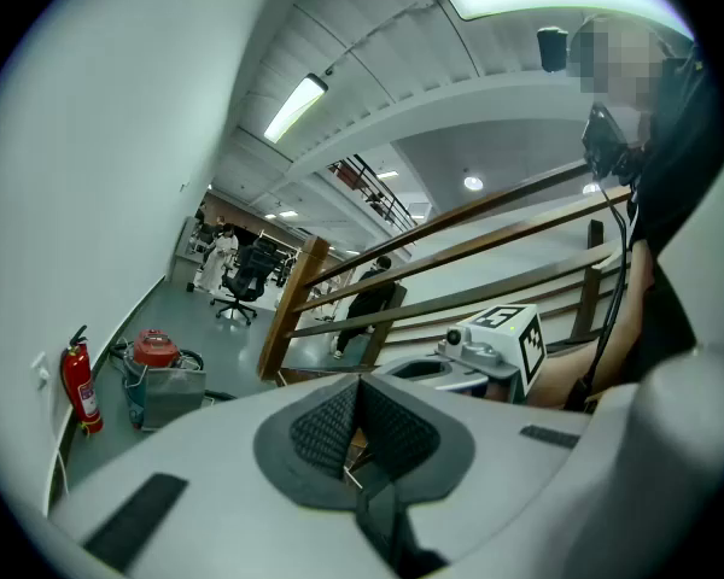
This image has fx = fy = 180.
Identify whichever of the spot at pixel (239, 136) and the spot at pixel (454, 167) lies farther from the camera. spot at pixel (454, 167)
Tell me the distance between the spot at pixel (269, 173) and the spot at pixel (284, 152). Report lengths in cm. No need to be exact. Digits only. 129
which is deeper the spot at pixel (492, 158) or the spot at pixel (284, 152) spot at pixel (492, 158)
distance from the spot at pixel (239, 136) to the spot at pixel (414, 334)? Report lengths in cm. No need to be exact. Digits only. 393
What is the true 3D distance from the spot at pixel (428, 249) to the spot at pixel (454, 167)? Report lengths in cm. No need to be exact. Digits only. 315
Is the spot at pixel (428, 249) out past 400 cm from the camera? no
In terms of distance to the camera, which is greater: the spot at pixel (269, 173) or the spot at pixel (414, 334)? spot at pixel (269, 173)
